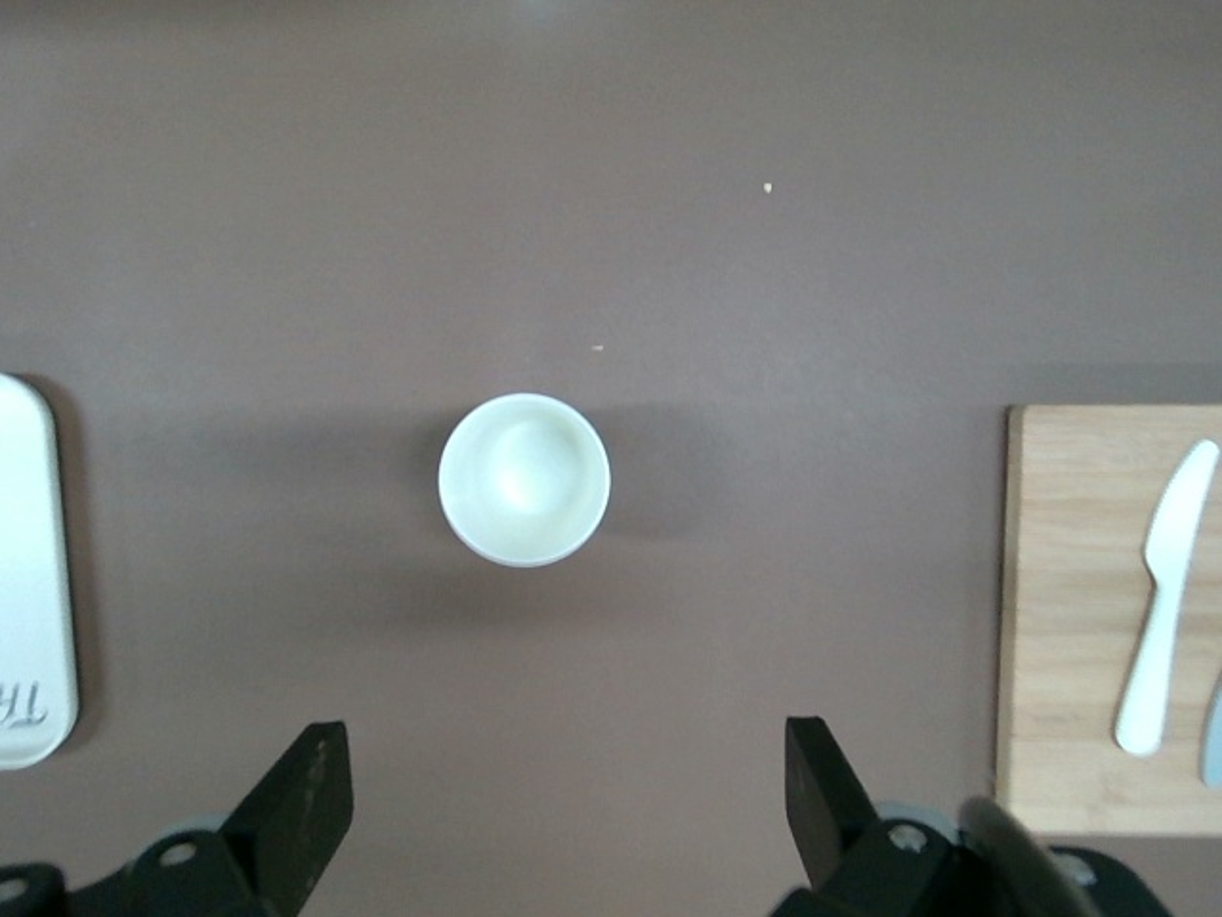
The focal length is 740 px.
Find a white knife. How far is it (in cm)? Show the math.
Position in the image: (1163, 598)
Endpoints: (1131, 753), (1192, 445)
Size in the image = √((1192 - 1131)² + (753 - 445)²) = 314 px
Real size ≈ 17.0 cm
Distance = focal length × real size / size in the image = 740 × 17.0 / 314 = 40.1 cm
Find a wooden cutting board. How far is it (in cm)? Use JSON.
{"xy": [1079, 633], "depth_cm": 39.9}
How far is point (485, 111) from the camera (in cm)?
40.3
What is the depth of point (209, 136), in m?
0.405
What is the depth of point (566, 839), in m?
0.421
